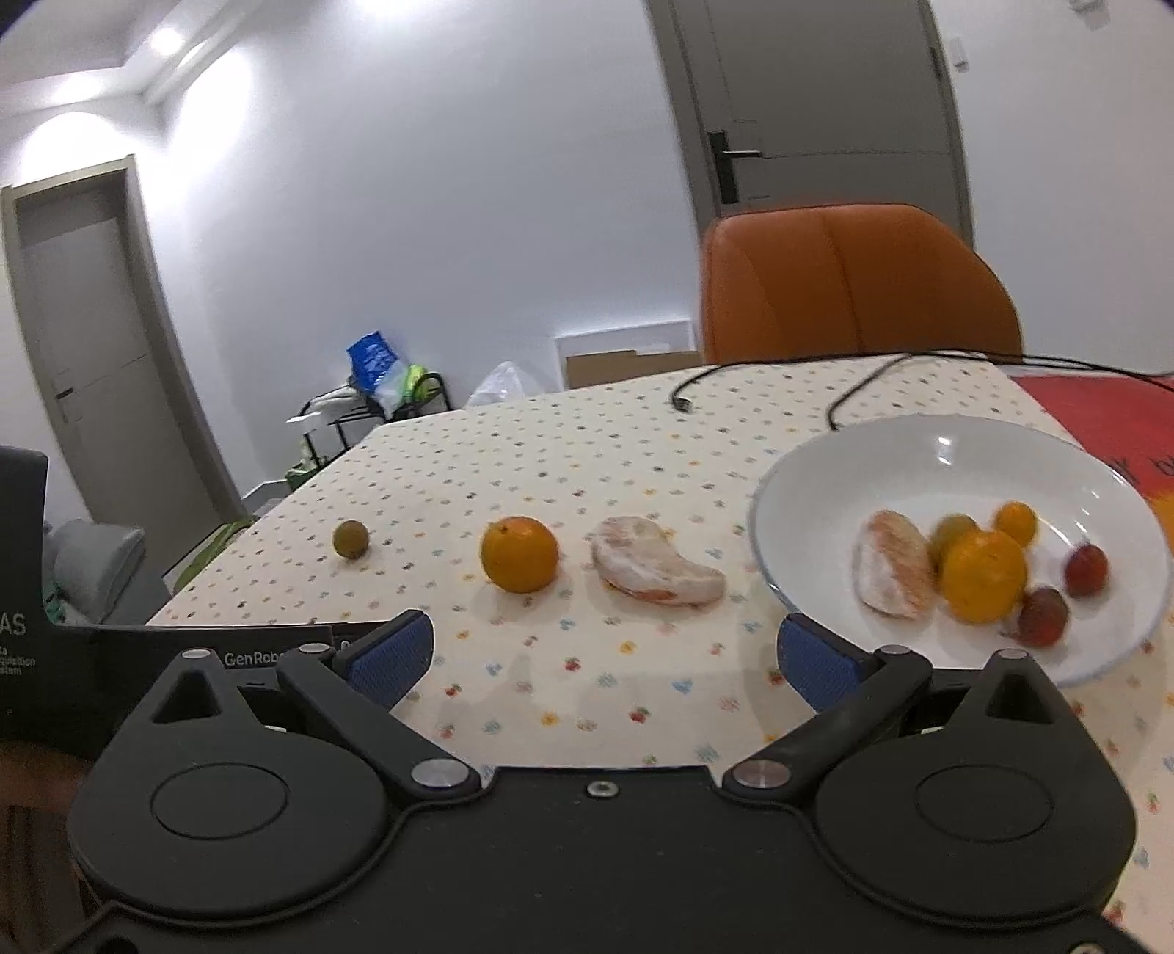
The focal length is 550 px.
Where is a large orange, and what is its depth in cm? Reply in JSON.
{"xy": [519, 551], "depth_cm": 27.4}
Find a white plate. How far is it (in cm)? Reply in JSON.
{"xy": [923, 468], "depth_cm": 27.3}
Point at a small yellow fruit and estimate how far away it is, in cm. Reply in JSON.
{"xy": [352, 538], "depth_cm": 35.2}
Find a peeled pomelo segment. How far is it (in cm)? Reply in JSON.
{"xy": [633, 555], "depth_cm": 26.6}
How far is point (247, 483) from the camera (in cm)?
243.9
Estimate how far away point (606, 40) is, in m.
1.262
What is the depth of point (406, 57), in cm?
137.5
